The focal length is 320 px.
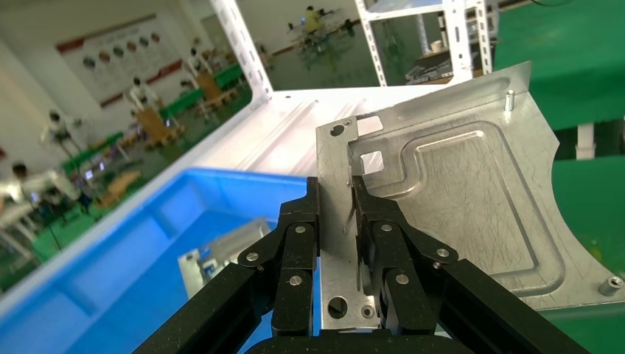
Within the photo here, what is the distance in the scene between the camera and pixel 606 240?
584 mm

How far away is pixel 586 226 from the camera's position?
0.62 m

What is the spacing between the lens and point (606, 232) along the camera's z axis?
0.59 metres

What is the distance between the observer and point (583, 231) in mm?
613

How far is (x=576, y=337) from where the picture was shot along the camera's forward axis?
18.68 inches

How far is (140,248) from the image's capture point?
43.9 centimetres

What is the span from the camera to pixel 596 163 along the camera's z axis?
743 mm

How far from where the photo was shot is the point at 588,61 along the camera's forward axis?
1439mm

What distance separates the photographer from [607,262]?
0.55m
